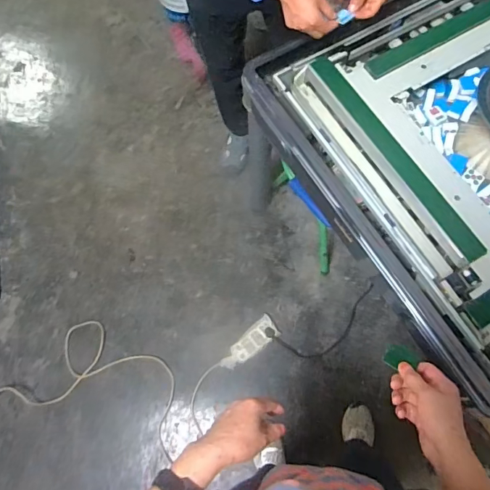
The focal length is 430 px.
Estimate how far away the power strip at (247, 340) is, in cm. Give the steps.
Opposite edges: (221, 367), (271, 318)
Real size ≈ 25.3 cm
Size in pixels = √((271 - 221)² + (367 - 318)²) = 70 px
Depth = focal length · real size / size in pixels = 430 · 25.3 / 70 = 155.4 cm
